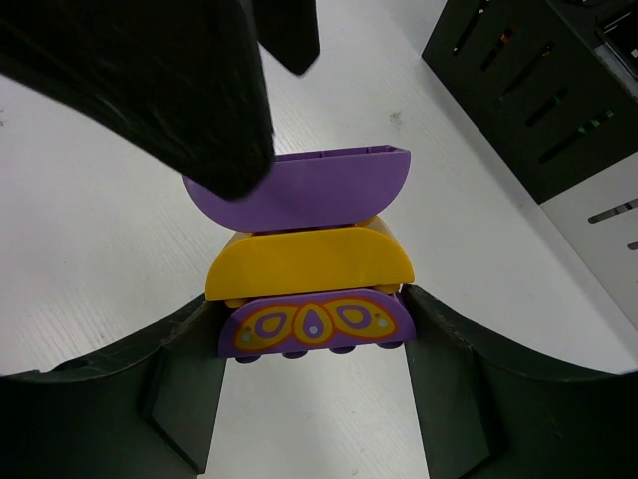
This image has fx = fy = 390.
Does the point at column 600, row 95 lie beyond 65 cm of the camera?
No.

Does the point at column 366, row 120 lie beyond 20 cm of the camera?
Yes.

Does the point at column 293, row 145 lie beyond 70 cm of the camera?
No.

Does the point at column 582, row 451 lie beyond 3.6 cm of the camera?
Yes.

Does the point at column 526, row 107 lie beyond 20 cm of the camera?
Yes.

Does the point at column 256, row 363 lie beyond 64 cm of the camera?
No.

